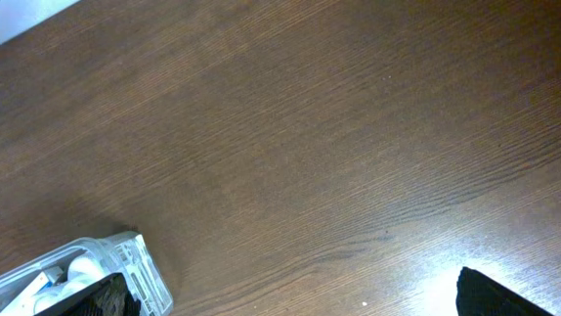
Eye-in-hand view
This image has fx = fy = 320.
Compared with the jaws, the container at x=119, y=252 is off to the left.
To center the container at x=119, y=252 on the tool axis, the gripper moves 0.168 metres to the left and 0.138 metres down.
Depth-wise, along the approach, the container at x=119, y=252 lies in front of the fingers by 0.191 metres.
